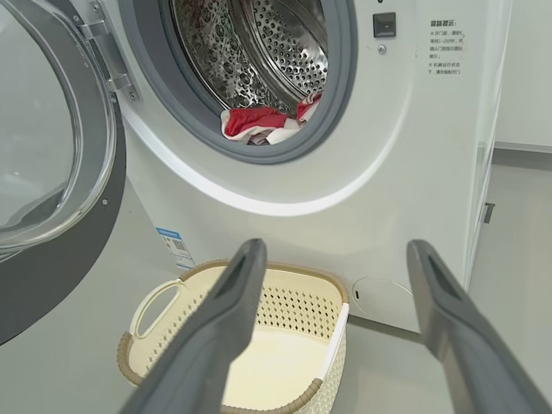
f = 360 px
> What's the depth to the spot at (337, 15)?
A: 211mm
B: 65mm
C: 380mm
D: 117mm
C
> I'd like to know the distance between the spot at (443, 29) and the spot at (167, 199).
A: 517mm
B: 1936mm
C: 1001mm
A
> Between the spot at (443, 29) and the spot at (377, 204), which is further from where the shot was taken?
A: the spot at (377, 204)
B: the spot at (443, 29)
A
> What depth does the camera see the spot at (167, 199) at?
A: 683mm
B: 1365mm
A
